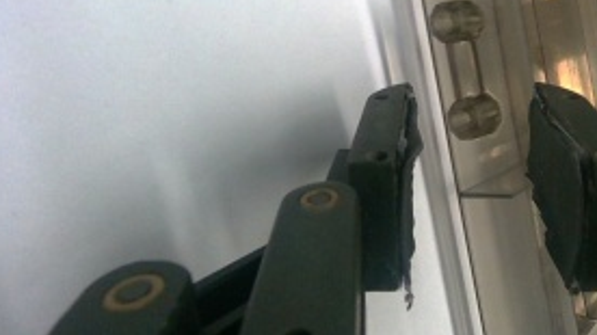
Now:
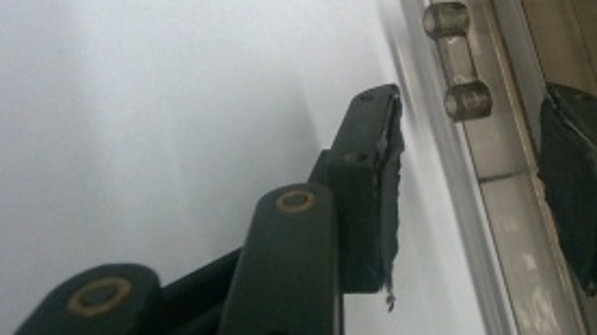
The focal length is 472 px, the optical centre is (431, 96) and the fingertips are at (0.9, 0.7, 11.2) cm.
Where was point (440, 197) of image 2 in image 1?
[420, 213]
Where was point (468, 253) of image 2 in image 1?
[443, 271]
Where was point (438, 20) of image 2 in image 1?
[456, 22]
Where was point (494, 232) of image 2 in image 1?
[471, 247]
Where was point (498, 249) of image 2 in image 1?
[473, 265]
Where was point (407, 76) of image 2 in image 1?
[394, 77]
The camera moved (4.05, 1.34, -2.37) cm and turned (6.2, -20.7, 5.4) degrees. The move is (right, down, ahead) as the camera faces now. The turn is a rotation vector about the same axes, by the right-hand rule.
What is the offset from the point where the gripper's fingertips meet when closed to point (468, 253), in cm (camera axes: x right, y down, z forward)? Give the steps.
Match in image 1: (443, 271)
Lens distortion: small
Without the rotation = (443, 271) rotated by (-6.2, 20.7, -5.4) degrees = (651, 340)
Shift in x = 651 - 468 = 183 px
Pixels from centre = 651 - 431 = 220 px
Depth = (focal length × move right - pixels from centre × move ahead) / shift = (472 × 4.05 - 220 × (-2.37)) / 183 = (1911.6 - (-521.4)) / 183 = 2433 / 183 = 13.3 cm
Right of the camera = (x - centre x) × depth / focal length = (468 - 431) × 13.3 / 472 = 1.0 cm
Down from the camera = (y - centre y) × depth / focal length = (253 - 96) × 13.3 / 472 = 4.4 cm
Offset = (right, down, depth) - fingertips = (1.0, 4.4, 13.3) - (0.9, 0.7, 11.2) = (0.1, 3.7, 2.1) cm
Between the fingers? no
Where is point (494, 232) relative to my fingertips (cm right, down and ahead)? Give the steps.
Match in image 1: (471, 247)
Lens distortion: small
Without the rotation = (471, 247) rotated by (-6.2, 20.7, -5.4) degrees = (683, 313)
Shift in x = 683 - 494 = 189 px
Pixels from centre = 683 - 431 = 252 px
Depth = (focal length × move right - pixels from centre × move ahead) / shift = (472 × 4.05 - 252 × (-2.37)) / 189 = (1911.6 - (-597.24)) / 189 = 2508.84 / 189 = 13.3 cm
Right of the camera = (x - centre x) × depth / focal length = (494 - 431) × 13.3 / 472 = 1.8 cm
Down from the camera = (y - centre y) × depth / focal length = (232 - 96) × 13.3 / 472 = 3.8 cm
Offset = (right, down, depth) - fingertips = (1.8, 3.8, 13.3) - (0.9, 0.7, 11.2) = (0.9, 3.1, 2.1) cm
Between the fingers? no
